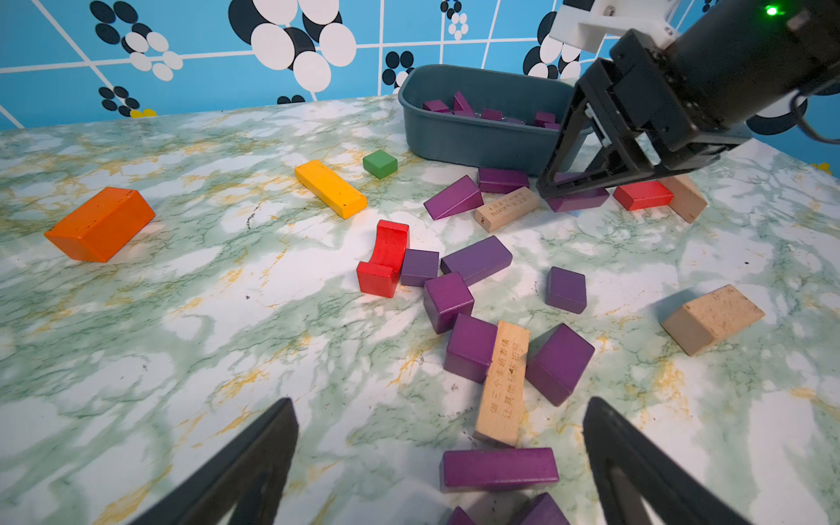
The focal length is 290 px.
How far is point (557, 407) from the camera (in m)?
0.20
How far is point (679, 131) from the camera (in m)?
0.14
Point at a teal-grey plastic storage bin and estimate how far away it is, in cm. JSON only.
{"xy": [444, 137], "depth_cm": 35.5}
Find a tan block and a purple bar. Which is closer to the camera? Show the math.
Tan block: at (719, 314), depth: about 22.5 cm
Purple bar: at (477, 261), depth: about 26.5 cm
Compare the depths: 22.5 < 26.5
Closer to the camera: tan block
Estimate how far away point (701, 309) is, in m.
0.23
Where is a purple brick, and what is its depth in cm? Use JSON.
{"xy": [555, 369], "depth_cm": 19.7}
